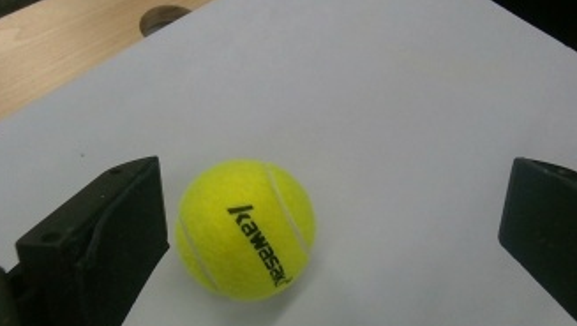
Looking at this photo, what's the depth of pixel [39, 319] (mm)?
62
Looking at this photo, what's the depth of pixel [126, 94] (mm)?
255
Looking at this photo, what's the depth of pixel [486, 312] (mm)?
218
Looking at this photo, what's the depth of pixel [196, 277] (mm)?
170
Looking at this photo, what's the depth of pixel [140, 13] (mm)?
322
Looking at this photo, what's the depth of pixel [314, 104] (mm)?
276
